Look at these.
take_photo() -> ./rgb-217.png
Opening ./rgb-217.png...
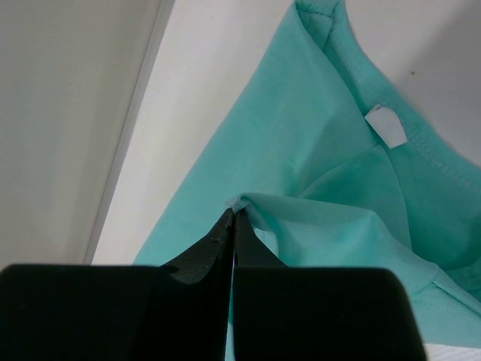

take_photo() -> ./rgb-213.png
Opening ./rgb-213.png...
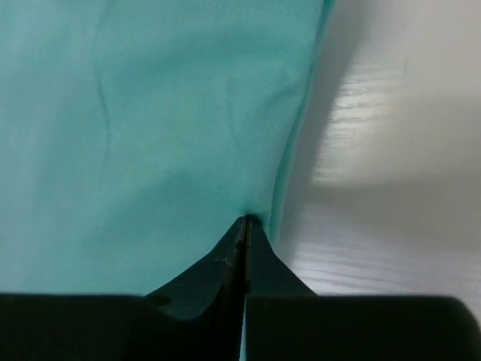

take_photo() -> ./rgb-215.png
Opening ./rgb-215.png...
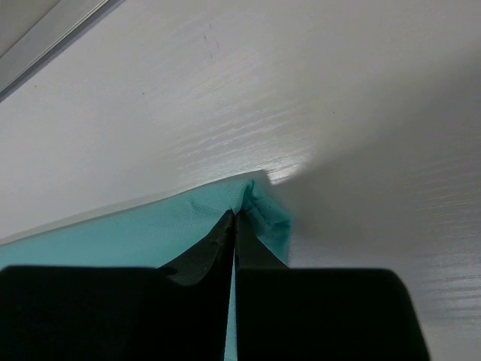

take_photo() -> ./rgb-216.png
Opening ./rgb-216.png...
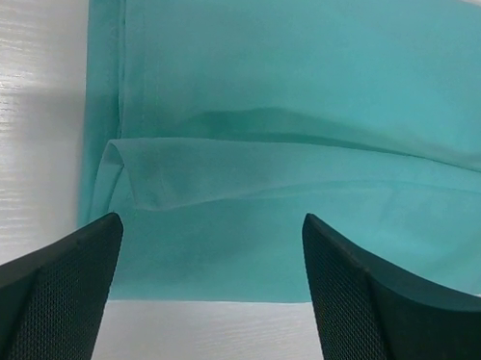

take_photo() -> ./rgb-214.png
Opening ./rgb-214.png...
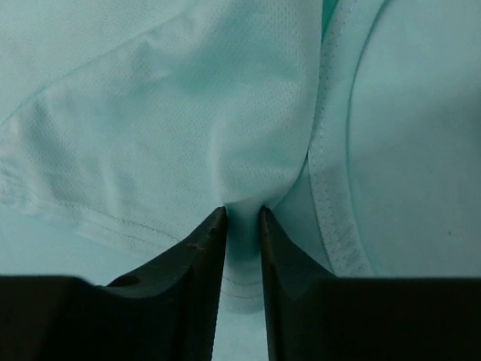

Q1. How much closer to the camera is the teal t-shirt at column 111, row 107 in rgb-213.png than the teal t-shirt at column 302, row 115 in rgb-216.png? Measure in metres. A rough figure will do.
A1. 0.05

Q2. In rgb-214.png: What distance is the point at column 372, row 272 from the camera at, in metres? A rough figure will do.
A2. 0.14

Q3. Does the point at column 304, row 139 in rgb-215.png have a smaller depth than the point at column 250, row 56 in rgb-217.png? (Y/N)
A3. Y.

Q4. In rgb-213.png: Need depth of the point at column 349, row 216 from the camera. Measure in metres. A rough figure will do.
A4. 0.15

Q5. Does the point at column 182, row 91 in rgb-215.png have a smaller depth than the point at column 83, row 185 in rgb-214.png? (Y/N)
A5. Y.

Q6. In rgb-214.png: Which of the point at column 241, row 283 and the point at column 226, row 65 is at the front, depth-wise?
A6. point at column 226, row 65

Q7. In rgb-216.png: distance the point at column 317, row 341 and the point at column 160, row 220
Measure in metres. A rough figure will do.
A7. 0.16

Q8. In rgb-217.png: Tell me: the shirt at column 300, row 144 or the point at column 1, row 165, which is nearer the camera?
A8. shirt at column 300, row 144

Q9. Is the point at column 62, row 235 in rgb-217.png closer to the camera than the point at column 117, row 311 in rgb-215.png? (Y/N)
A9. N.

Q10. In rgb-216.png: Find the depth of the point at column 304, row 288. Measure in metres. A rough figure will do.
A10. 0.25

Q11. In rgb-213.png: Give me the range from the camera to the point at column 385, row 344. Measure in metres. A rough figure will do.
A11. 0.03

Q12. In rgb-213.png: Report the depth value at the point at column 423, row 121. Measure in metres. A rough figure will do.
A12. 0.13

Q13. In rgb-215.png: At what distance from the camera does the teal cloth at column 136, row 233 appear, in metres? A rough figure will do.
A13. 0.19

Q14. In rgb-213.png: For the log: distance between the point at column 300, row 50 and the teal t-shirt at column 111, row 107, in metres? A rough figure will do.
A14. 0.08

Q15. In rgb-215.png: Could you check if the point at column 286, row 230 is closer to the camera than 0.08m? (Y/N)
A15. N.

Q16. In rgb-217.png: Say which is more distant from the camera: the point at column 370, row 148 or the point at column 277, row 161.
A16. point at column 277, row 161

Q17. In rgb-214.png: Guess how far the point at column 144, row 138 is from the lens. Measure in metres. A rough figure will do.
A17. 0.17

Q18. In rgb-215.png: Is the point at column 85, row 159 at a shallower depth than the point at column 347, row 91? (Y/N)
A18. N.

